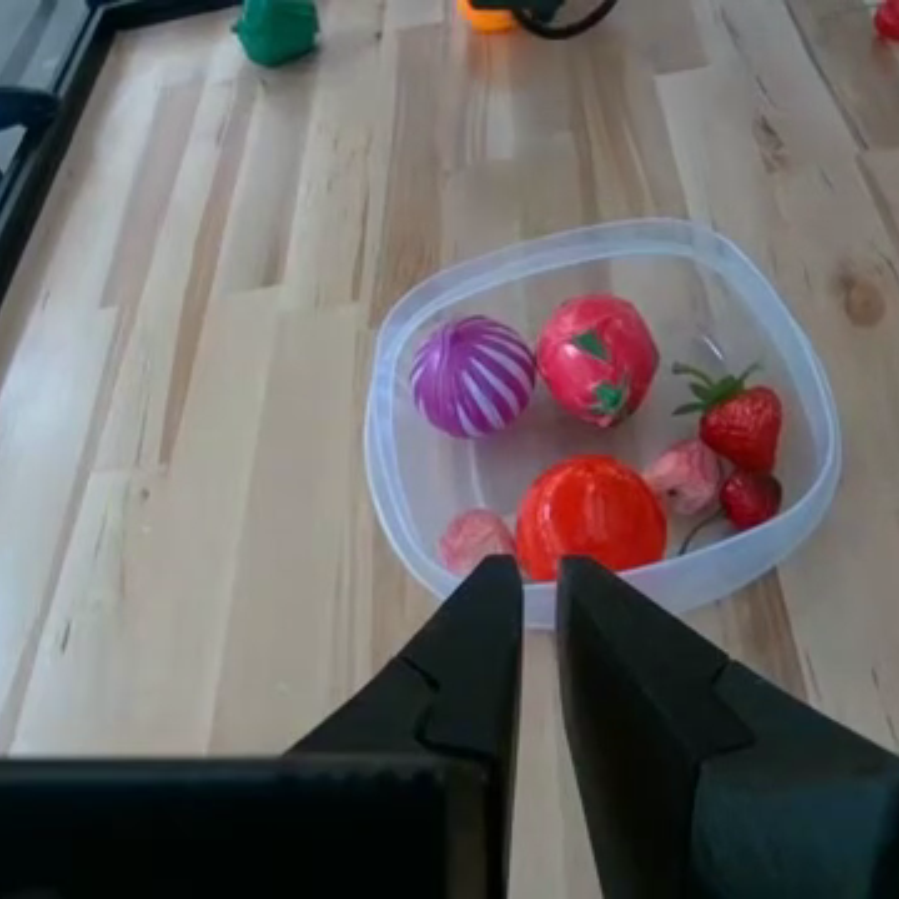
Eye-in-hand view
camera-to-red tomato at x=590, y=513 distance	29.0 centimetres
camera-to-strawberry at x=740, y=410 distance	31.7 centimetres
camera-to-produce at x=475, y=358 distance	32.2 centimetres
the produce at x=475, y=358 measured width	5.2 centimetres
